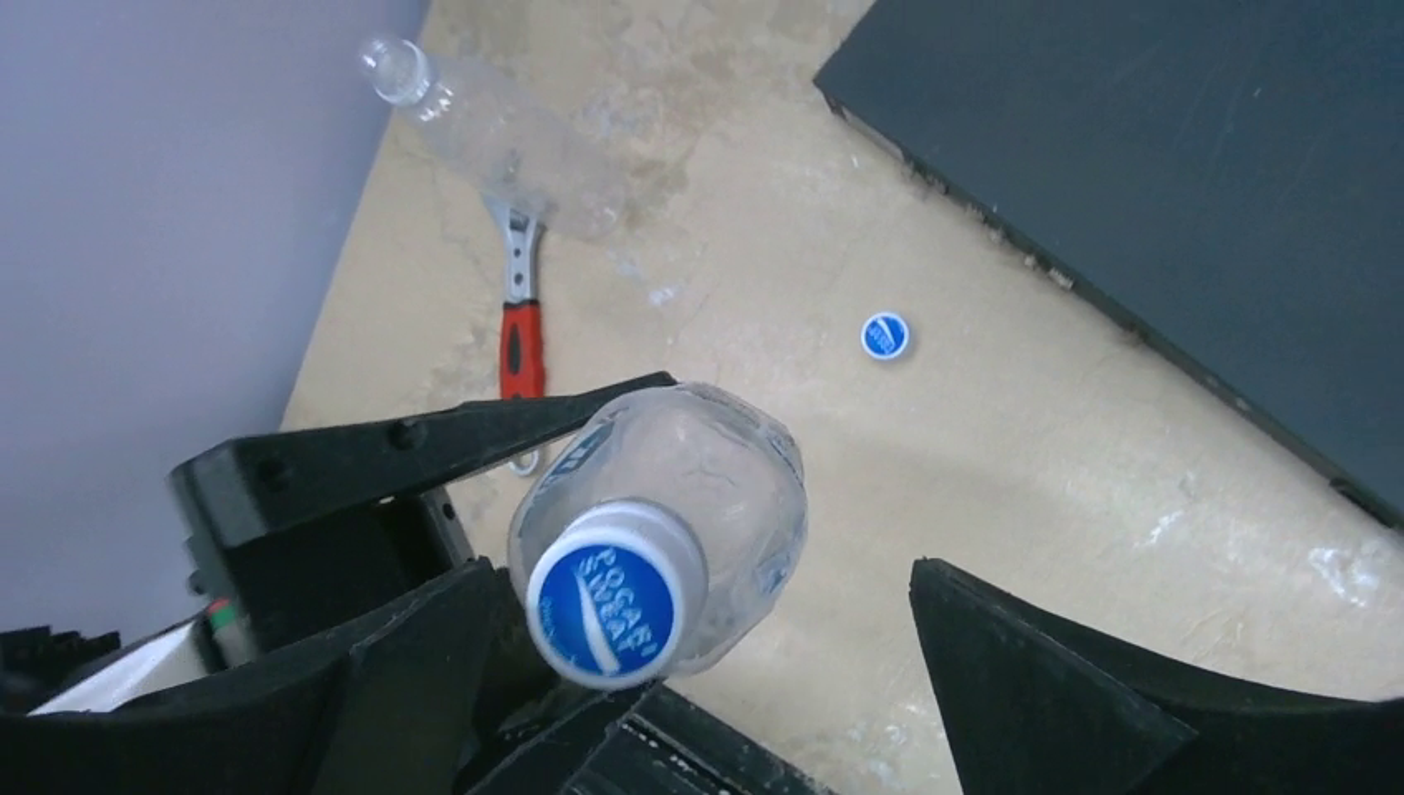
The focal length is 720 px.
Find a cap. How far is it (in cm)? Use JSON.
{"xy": [616, 587], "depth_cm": 12.3}
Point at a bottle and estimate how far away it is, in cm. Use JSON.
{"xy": [656, 542], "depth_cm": 12.5}
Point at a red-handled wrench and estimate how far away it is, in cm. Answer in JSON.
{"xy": [524, 346], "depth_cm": 54.6}
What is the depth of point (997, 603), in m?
0.112
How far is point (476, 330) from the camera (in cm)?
58.5
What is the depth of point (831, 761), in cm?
45.3
